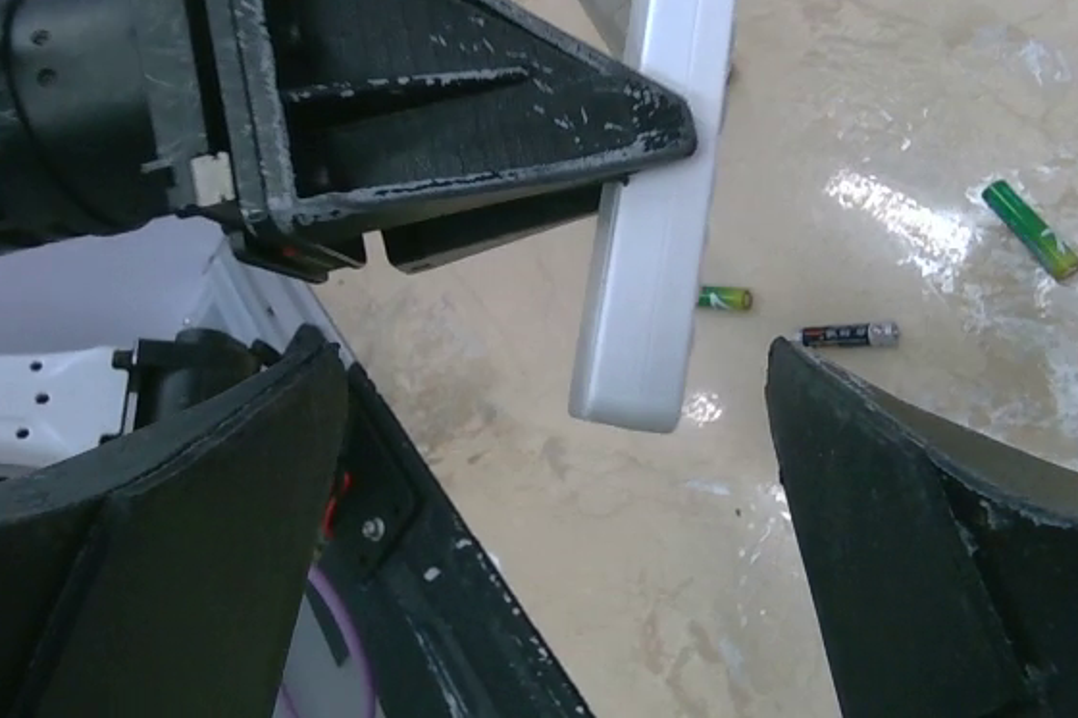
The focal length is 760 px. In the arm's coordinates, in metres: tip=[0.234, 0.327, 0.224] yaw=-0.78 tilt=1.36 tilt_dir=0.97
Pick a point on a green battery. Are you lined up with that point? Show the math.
Green battery: pixel (1059, 260)
Where the gripper would land if it went straight down: (571, 365)
Gap right in the picture ≈ 0.073 m
Gap up in the picture ≈ 0.068 m
Picture right, in the arm's axes = (cos(yaw), sin(yaw)) = (cos(-0.78), sin(-0.78)) = (0.711, -0.703)
Picture up, in the arm's axes = (-sin(yaw), cos(yaw)) = (0.703, 0.711)
Move = gap right × picture right + gap up × picture up = 0.073 × (0.711, -0.703) + 0.068 × (0.703, 0.711) = (0.100, -0.003) m
Target = tip + move = (0.234, 0.327) + (0.100, -0.003) = (0.334, 0.324) m
Distance to move = √(0.100² + (-0.003)²) = 0.100 m
Lined up (within 0.02 m)? 0.100 ≥ 0.02, so no
